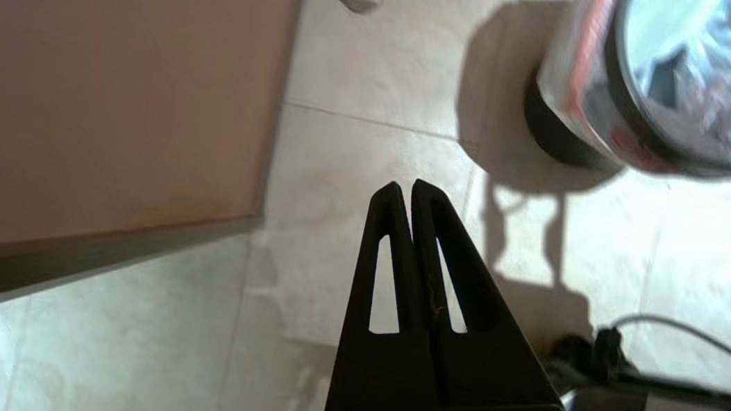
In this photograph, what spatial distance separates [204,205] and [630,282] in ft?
2.067

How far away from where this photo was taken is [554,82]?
457 mm

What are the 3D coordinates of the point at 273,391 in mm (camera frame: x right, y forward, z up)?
(-140, 674, -280)

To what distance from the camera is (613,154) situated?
1.443 feet

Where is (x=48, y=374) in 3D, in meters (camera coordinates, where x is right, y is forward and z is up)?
(-0.471, 0.662, -0.252)

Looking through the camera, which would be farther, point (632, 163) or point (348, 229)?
point (348, 229)

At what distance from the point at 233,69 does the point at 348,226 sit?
0.944ft

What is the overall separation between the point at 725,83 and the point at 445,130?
1.094ft

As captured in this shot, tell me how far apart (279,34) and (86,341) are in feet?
1.729

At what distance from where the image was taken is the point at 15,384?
2.168ft

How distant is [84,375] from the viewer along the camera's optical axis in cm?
66.4

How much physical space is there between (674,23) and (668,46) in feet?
0.073

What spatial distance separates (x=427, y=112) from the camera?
2.238ft

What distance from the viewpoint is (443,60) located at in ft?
2.235

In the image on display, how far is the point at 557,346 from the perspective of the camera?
27.03 inches

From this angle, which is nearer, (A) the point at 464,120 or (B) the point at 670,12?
(B) the point at 670,12

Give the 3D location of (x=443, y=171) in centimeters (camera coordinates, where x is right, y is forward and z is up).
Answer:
(11.7, 68.3, 5.0)

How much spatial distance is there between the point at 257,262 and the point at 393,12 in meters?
0.424

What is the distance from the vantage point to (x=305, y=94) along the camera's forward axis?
68.0 centimetres

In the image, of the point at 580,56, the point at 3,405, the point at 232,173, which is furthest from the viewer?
the point at 3,405

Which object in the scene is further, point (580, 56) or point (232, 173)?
point (232, 173)

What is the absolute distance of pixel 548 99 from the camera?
1.576 ft

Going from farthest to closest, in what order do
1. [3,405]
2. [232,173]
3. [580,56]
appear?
[3,405], [232,173], [580,56]
